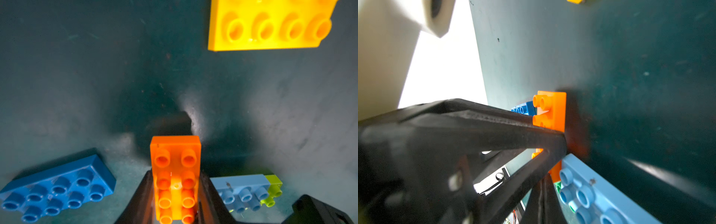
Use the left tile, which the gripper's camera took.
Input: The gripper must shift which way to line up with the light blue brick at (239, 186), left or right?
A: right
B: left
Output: A
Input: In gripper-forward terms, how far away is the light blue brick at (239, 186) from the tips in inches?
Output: 0.2 inches.
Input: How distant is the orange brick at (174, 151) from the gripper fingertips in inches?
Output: 1.3 inches.
